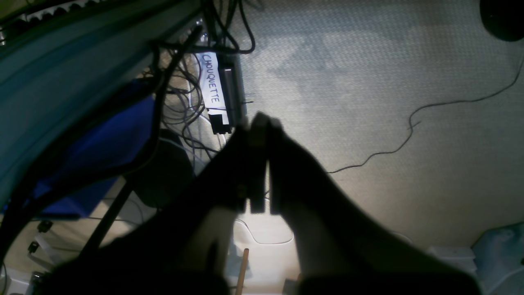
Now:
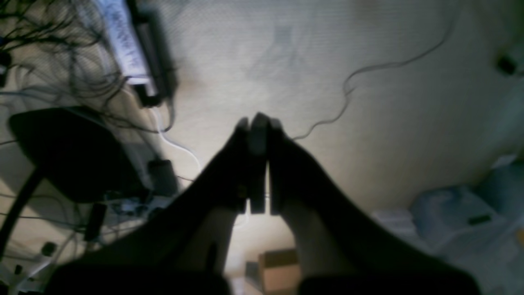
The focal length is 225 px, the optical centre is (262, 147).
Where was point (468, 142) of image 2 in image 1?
out of view
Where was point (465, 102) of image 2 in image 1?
out of view
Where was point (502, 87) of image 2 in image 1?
out of view
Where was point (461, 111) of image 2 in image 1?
out of view
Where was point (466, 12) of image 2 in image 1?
out of view
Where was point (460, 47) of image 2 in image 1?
out of view
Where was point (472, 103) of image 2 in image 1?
out of view
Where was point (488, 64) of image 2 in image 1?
out of view
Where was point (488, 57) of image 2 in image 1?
out of view
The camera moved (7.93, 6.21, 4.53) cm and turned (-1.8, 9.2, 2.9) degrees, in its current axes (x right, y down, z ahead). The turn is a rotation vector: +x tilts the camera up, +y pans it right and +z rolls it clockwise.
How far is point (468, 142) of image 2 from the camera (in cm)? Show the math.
In image 1: out of view, so can't triangulate
Estimated depth ≈ 44.4 cm
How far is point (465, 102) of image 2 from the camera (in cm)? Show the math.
In image 1: out of view, so can't triangulate
Estimated depth ≈ 38.0 cm
